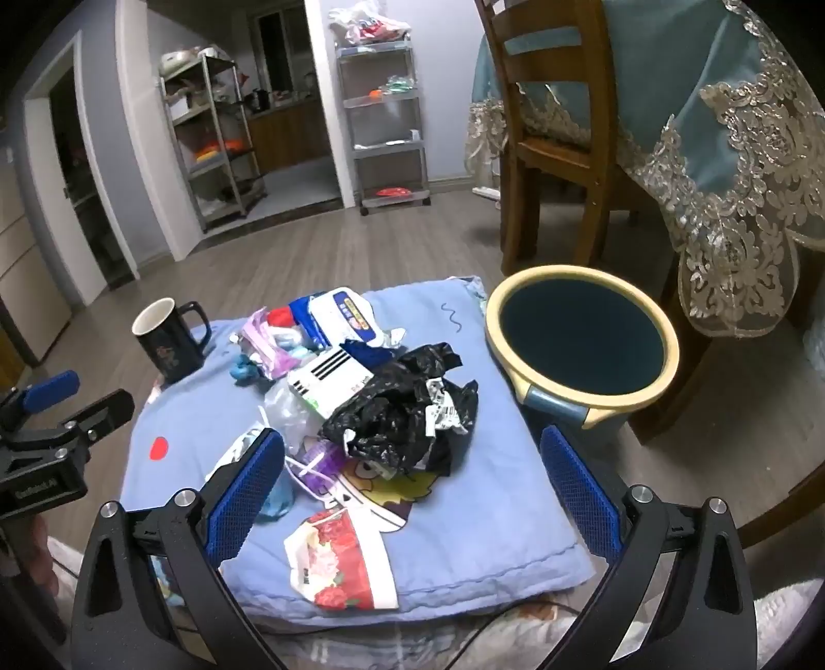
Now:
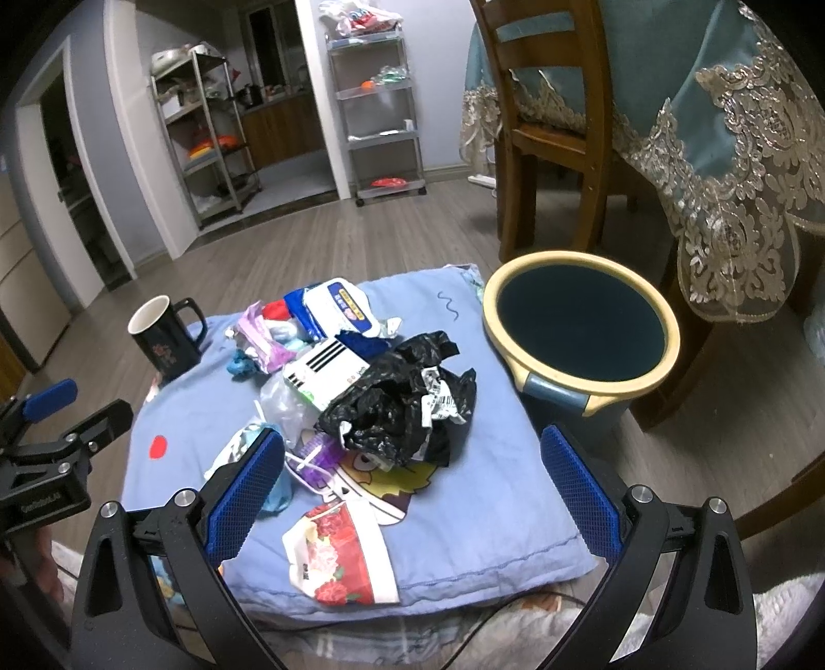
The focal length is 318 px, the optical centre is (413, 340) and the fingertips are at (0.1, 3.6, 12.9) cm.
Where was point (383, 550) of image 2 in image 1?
[384, 557]
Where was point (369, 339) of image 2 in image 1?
[373, 348]
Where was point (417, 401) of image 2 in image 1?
[421, 411]
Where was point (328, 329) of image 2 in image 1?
[333, 338]
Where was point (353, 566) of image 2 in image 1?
[353, 572]
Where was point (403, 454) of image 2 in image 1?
[405, 463]
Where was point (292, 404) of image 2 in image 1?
[296, 410]
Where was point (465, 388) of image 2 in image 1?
[467, 399]
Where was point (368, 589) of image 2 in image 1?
[368, 595]
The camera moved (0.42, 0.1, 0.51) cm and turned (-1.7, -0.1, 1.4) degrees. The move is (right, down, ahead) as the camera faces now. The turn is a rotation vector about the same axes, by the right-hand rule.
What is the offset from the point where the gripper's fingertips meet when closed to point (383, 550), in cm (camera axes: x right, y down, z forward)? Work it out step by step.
In image 1: (384, 557)
Lens distortion: too large to triangulate
Depth ≈ 20.0 cm
Right of the camera ≈ -2.3 cm
Down from the camera ≈ 15.8 cm
Offset = (right, down, depth) − fingertips = (-2.3, 15.8, 20.0) − (0.1, 3.6, 12.9) = (-2.4, 12.2, 7.1) cm
Between the fingers? no
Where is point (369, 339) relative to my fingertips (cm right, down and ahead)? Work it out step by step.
In image 1: (373, 348)
Lens distortion: small
With the camera's turn undone = (373, 348) rotated by (1.7, 0.1, -1.4) degrees = (374, 340)
Shift in x = 374 − 369 = 5 px, too small to triangulate
Depth ≈ 33.5 cm
Right of the camera = (x − centre x) × depth ÷ focal length = (369 − 413) × 33.5 ÷ 318 = -4.6 cm
Down from the camera = (y − centre y) × depth ÷ focal length = (339 − 340) × 33.5 ÷ 318 = -0.1 cm
Offset = (right, down, depth) − fingertips = (-4.6, -0.1, 33.5) − (0.1, 3.6, 12.9) = (-4.7, -3.7, 20.6) cm
Between the fingers? no
